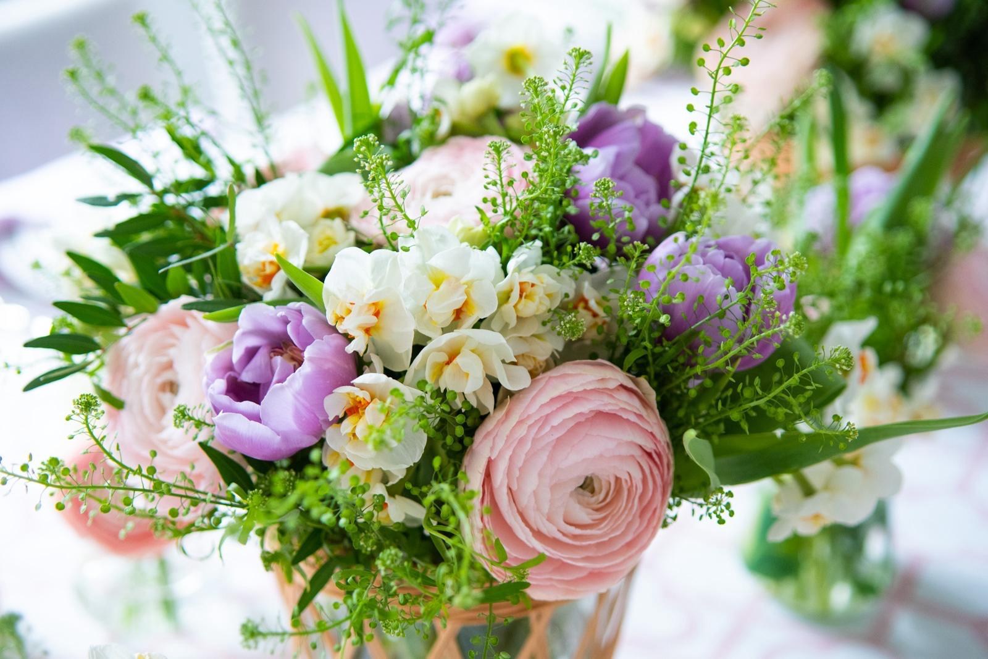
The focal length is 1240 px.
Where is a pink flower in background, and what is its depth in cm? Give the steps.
Position in the image: (572, 478)
Edge pixels: (538, 599), (604, 362)
Size in the image = sqrt((604 - 538)^2 + (599 - 362)^2) = 246 px
True size ≈ 8.6 cm
Distance = focal length * true size / size in the image = 1240 * 8.6 / 246 = 43.3 cm
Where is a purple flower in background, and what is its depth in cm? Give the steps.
Position in the image: (276, 380)
Edge pixels: (239, 451), (314, 308)
Size in the image = sqrt((314 - 239)^2 + (451 - 308)^2) = 161 px
True size ≈ 5.5 cm
Distance = focal length * true size / size in the image = 1240 * 5.5 / 161 = 42.4 cm
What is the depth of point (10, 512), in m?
0.70
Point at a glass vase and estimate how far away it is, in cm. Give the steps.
Position in the image: (827, 568)
Edge pixels: (746, 564), (894, 568)
Size in the image = sqrt((894 - 746)^2 + (568 - 564)^2) = 148 px
True size ≈ 7.8 cm
Distance = focal length * true size / size in the image = 1240 * 7.8 / 148 = 65.4 cm
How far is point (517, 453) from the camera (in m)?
0.42
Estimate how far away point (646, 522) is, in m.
0.44
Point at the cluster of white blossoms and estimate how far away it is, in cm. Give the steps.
Position in the image: (854, 469)
Edge pixels: (813, 533), (877, 320)
Size in the image = sqrt((877 - 813)^2 + (533 - 320)^2) = 222 px
True size ≈ 9.4 cm
Distance = focal length * true size / size in the image = 1240 * 9.4 / 222 = 52.5 cm
